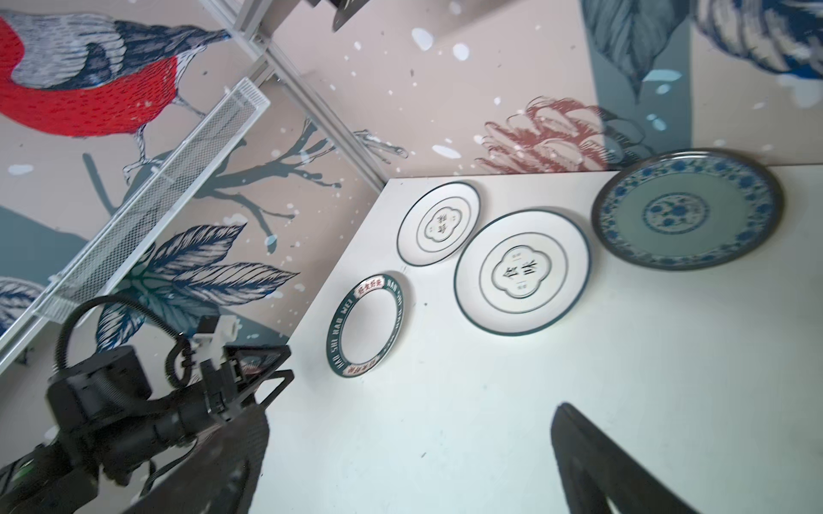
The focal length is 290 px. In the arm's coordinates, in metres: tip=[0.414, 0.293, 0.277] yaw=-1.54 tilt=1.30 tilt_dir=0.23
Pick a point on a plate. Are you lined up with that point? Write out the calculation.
Plate: pixel (524, 264)
Spot straight below the gripper: (581, 500)
Error right in the picture ≈ 0.023 m (as if seen from straight overhead; perspective puts the point's pixel left of the landing spot)
Error up in the picture ≈ 0.232 m
Picture right, in the arm's axes = (cos(yaw), sin(yaw)) = (cos(-1.54), sin(-1.54)) = (0.031, -1.000)
Picture up, in the arm's axes = (-sin(yaw), cos(yaw)) = (1.000, 0.031)
Move = error right × picture right + error up × picture up = 0.023 × (0.031, -1.000) + 0.232 × (1.000, 0.031) = (0.233, -0.016) m
New position = tip + move = (0.414, 0.293) + (0.233, -0.016) = (0.647, 0.277) m
Distance to move = √(0.233² + (-0.016)²) = 0.234 m
Lined up (within 0.02 m)? 0.234 ≥ 0.02, so no
